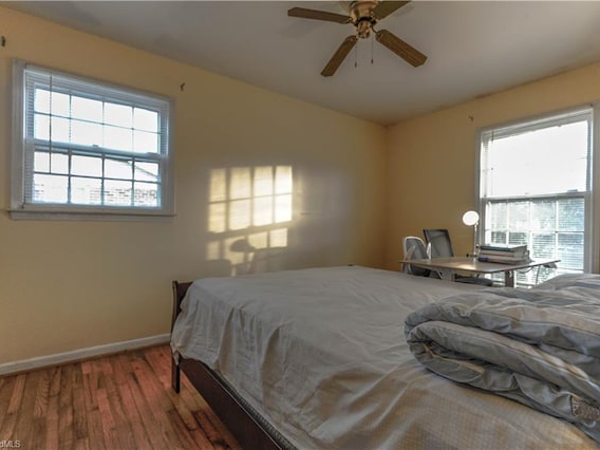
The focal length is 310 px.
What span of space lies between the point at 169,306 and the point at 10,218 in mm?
1309

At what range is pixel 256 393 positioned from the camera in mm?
1185

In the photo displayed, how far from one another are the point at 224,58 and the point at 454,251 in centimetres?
324

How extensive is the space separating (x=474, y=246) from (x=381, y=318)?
112 inches

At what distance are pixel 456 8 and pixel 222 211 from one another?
251 centimetres

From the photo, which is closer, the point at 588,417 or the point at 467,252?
the point at 588,417

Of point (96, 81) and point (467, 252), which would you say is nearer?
point (96, 81)

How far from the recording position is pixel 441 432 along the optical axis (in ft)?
2.05

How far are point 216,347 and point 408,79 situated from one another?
301 cm

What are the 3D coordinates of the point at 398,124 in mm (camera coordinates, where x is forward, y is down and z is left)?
(4429, -1445, -1418)

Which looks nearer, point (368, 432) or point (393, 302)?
point (368, 432)

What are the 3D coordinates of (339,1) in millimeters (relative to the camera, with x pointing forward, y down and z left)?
(2068, -1481, -265)

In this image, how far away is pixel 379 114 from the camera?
13.6 ft

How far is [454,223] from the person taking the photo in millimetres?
3697

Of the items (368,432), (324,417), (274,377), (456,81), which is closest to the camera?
(368,432)

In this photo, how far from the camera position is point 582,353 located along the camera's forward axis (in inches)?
22.2

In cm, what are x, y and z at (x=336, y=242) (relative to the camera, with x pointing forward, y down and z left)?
(409, 23, -48)

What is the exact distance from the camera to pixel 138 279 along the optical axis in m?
2.75

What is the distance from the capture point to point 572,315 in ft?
2.04

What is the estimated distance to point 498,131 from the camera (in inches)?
131

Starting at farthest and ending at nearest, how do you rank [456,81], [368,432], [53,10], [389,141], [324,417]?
[389,141], [456,81], [53,10], [324,417], [368,432]

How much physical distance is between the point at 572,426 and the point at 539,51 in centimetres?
308

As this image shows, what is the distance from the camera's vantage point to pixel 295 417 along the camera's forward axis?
0.99m
